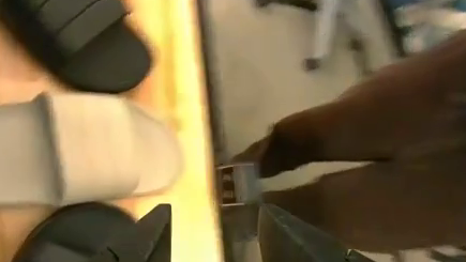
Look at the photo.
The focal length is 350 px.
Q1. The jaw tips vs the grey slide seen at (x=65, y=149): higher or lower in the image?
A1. Lower.

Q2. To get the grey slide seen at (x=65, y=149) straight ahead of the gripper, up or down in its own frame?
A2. Down.

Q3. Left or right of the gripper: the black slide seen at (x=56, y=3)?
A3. Left.

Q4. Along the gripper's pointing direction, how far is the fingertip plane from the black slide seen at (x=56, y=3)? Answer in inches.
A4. About 9.4in.

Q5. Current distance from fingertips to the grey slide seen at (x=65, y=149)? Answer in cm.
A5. About 20.6cm.

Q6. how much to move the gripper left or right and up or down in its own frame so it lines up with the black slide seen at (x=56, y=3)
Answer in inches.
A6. Left 5.2in; up 3.3in.

